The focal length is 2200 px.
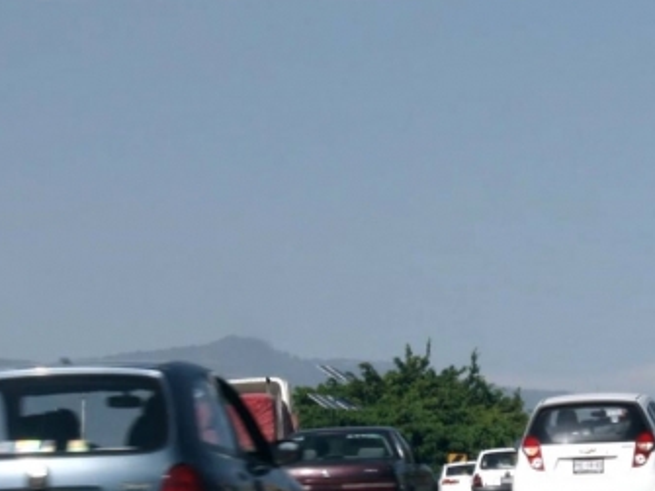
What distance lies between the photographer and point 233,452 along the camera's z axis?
12.0 metres

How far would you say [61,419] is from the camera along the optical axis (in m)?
11.4

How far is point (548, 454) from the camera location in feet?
74.7

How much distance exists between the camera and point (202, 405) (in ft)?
39.0

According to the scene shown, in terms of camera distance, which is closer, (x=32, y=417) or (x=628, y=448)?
(x=32, y=417)

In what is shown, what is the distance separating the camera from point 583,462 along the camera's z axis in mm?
22602

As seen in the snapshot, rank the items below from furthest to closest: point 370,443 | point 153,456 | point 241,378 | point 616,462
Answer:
point 241,378, point 370,443, point 616,462, point 153,456

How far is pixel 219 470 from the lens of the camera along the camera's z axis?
37.7 feet

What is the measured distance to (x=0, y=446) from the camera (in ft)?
36.8

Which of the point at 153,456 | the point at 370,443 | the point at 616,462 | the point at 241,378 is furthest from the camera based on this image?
the point at 241,378

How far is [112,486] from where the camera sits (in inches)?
433

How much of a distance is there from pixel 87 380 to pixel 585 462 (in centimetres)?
1182

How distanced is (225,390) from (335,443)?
14.7 m

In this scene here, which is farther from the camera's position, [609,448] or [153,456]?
[609,448]

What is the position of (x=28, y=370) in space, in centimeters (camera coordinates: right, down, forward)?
(-157, 66, 1167)

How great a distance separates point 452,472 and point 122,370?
153ft

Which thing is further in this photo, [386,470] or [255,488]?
[386,470]

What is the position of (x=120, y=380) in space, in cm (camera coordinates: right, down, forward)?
(-108, 70, 1152)

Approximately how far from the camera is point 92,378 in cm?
1156

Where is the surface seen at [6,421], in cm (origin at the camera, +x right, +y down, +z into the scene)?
(-165, 91, 1144)

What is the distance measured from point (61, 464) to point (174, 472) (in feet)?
1.85

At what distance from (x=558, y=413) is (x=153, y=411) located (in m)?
12.3

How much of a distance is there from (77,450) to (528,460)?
484 inches
